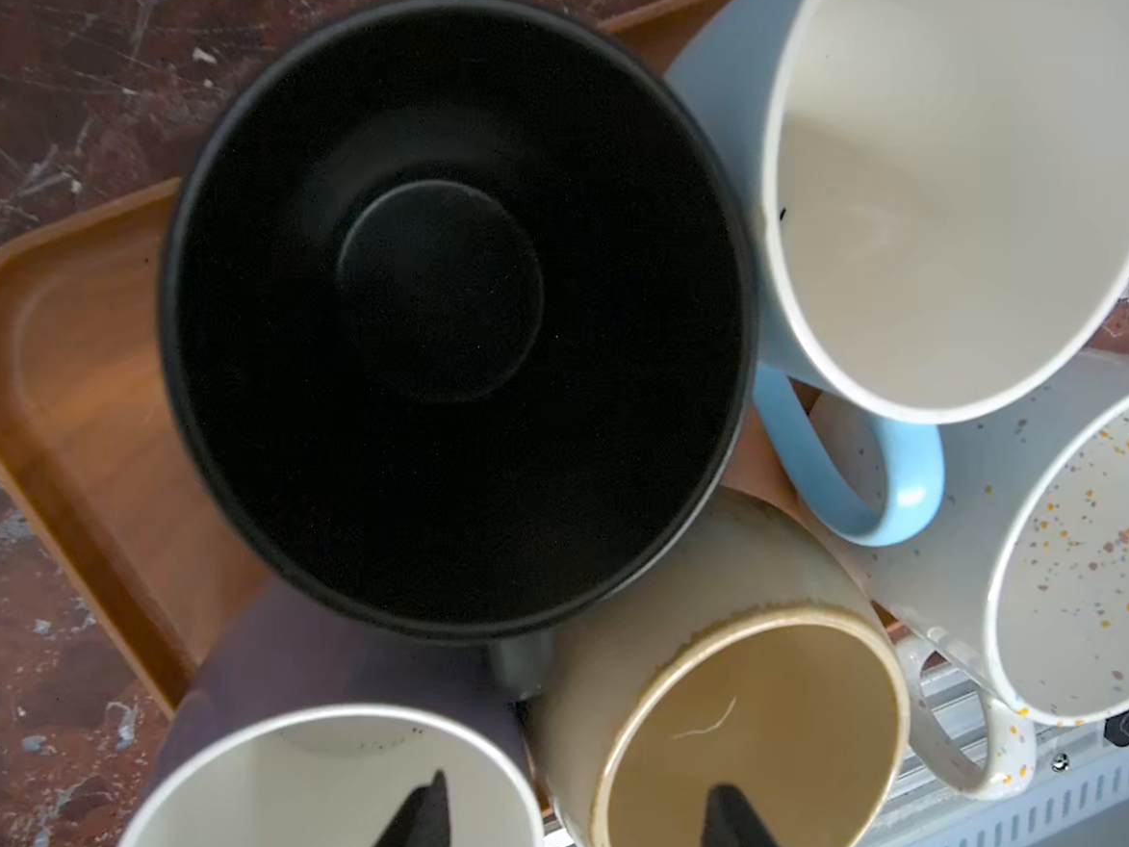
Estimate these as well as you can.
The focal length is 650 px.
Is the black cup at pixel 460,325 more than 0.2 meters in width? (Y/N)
N
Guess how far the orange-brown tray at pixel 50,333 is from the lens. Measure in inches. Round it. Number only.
7
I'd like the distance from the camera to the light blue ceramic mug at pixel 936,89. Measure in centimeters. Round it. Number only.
14
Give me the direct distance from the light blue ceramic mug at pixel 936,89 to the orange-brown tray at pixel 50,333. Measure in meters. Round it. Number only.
0.22
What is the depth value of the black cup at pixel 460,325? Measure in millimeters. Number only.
178
